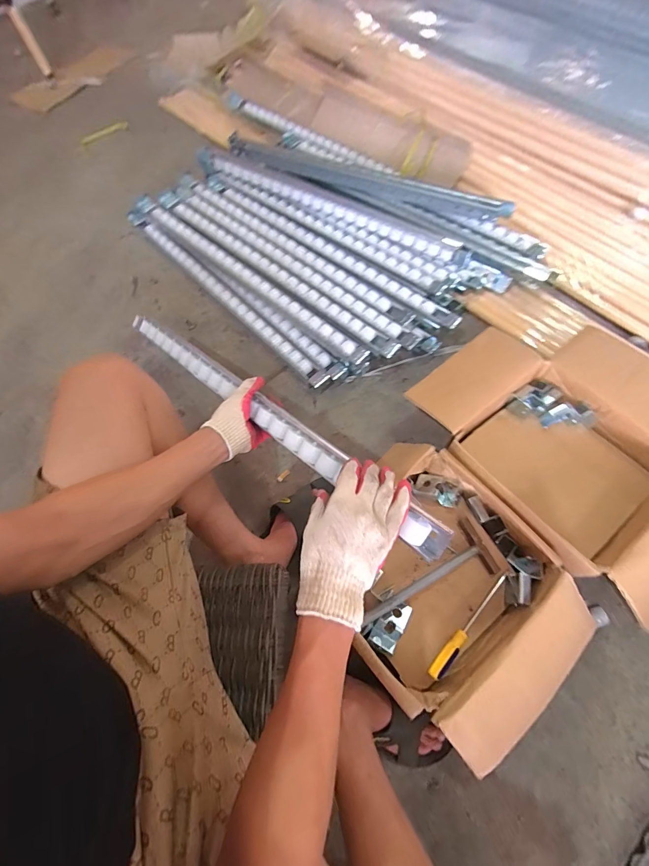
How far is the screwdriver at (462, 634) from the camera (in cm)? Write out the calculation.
Edge pixels: (507, 573), (430, 678)
Real size parallel to the image plane ≈ 21.3 cm
Apparent size = sqrt((507 - 430)^2 + (678 - 573)^2) = 130 px
Focal length ≈ 360 px
Distance from the camera = focal length * real size / apparent size = 360 * 21.3 / 130 = 59.0 cm
